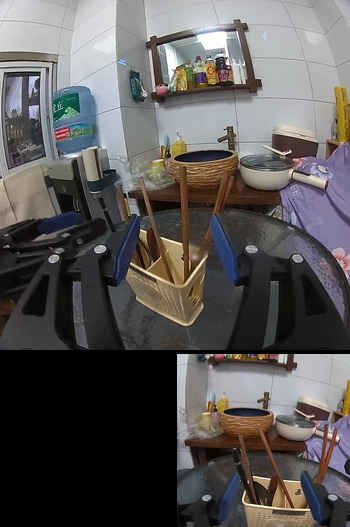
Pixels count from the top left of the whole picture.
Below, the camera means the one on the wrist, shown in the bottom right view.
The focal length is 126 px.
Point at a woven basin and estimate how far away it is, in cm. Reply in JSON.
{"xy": [247, 421], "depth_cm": 71.2}
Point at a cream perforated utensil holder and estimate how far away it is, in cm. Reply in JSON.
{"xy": [277, 520], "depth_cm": 18.3}
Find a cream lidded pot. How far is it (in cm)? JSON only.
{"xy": [294, 427], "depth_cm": 75.5}
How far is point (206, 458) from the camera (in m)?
0.76
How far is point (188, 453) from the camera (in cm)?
76.1
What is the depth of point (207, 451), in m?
0.77
